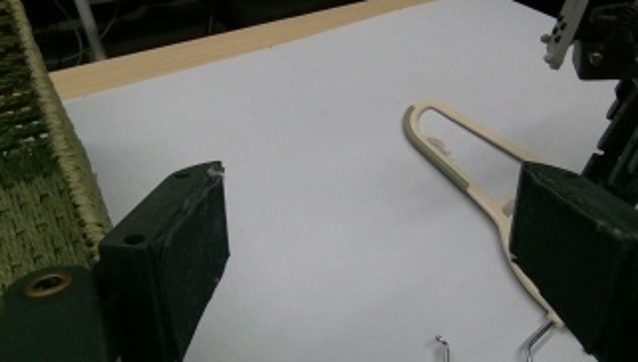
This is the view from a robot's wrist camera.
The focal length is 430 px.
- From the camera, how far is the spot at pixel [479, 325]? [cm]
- 25.1 cm
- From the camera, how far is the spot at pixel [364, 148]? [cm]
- 37.2 cm
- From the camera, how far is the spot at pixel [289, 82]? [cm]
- 44.7 cm
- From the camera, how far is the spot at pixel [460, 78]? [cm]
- 46.7 cm
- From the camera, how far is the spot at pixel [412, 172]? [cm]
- 35.1 cm
